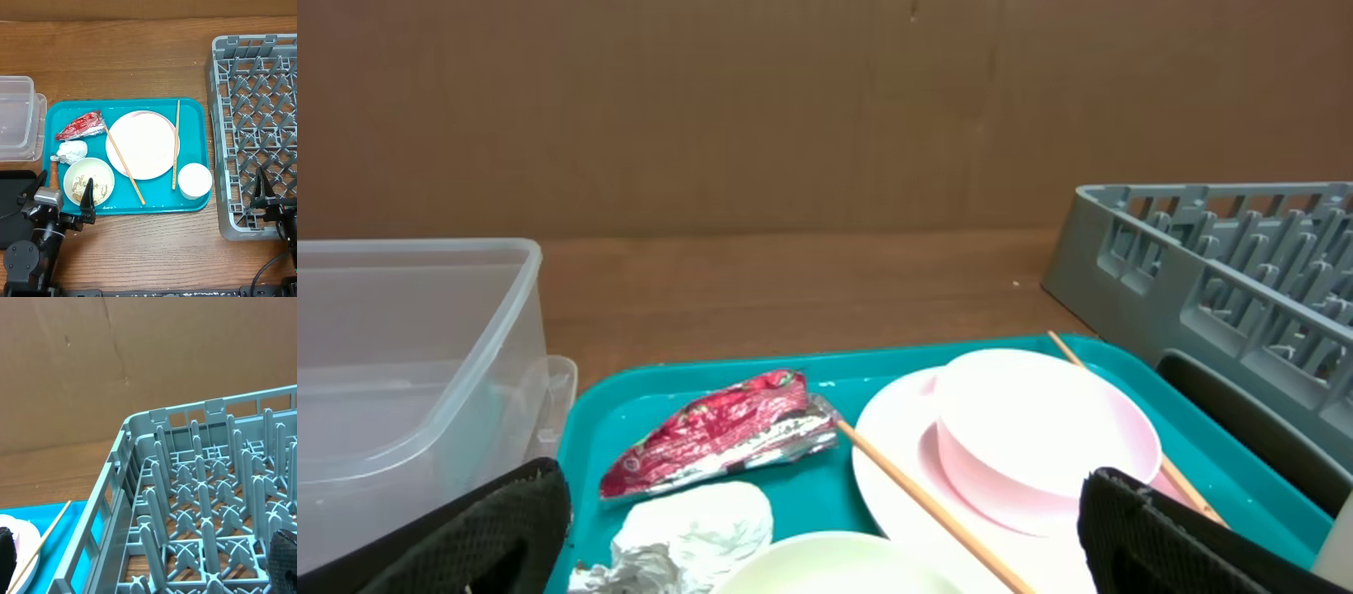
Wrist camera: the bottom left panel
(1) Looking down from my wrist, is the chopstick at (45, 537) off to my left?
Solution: Yes.
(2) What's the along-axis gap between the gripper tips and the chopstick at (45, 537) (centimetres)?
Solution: Roughly 18.8 cm ahead of the tips.
